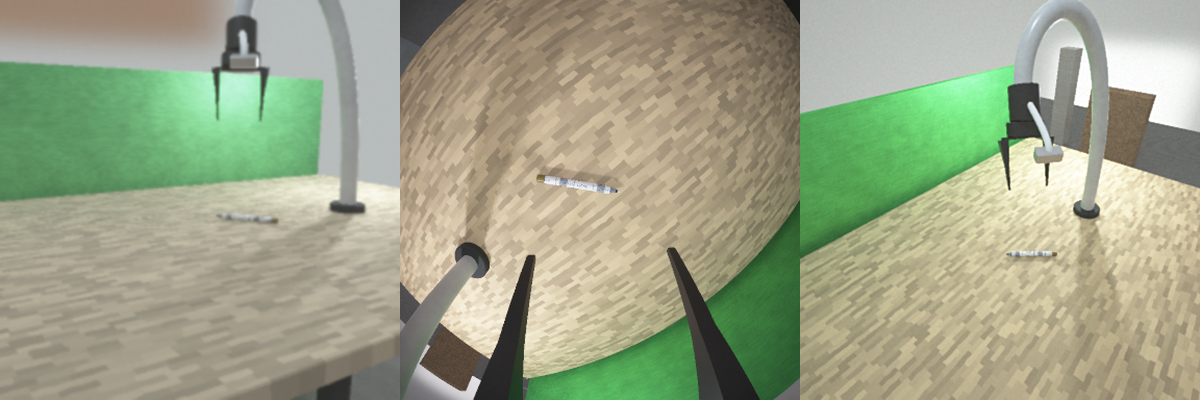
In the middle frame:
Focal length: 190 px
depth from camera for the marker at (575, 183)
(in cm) roughly 32.3 centimeters
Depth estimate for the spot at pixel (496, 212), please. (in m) roughly 0.339 meters
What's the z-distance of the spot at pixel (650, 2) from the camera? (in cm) roughly 24.4 centimeters
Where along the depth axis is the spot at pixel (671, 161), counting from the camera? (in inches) roughly 13.3 inches
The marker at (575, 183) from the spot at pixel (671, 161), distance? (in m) roughly 0.181 meters
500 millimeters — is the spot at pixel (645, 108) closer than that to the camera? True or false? true
